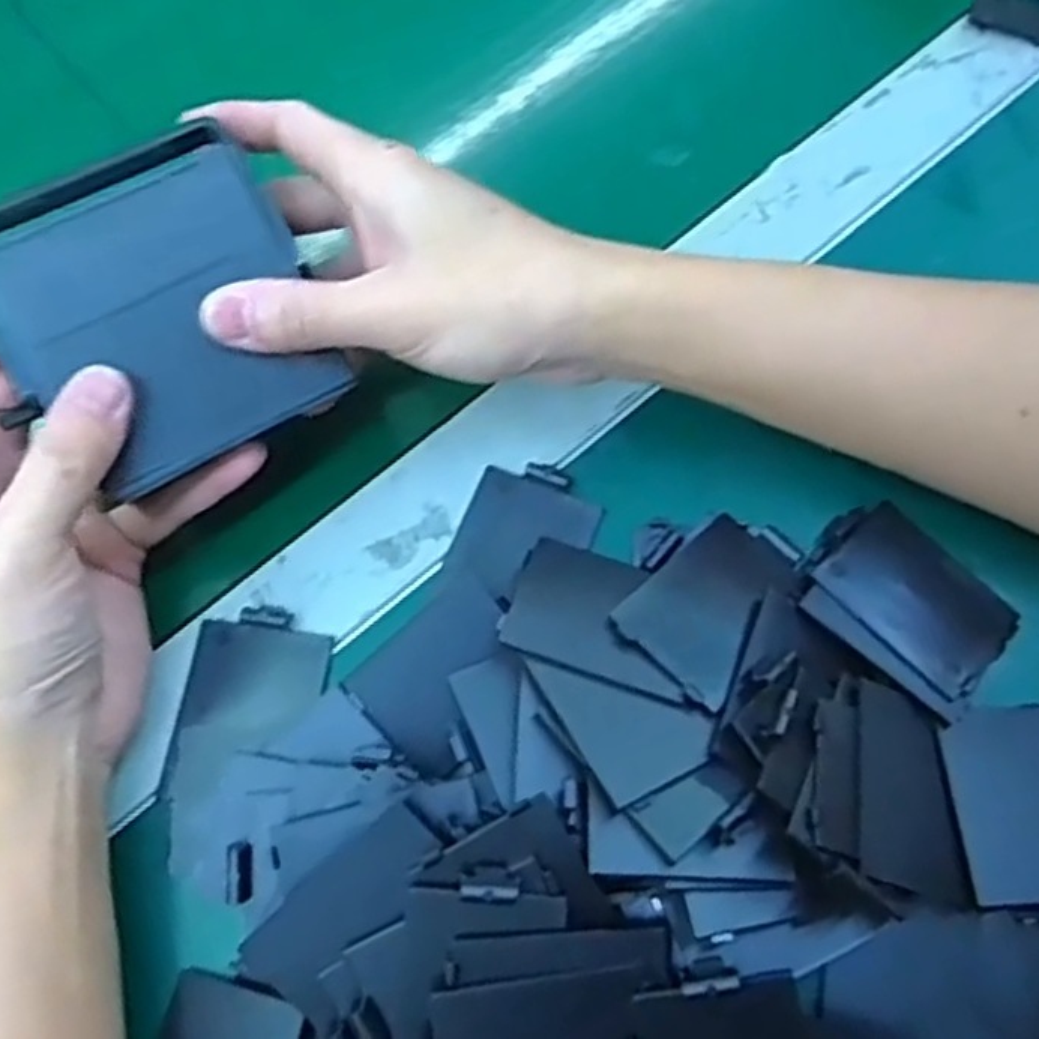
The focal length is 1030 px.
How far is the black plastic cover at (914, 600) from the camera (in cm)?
34.3
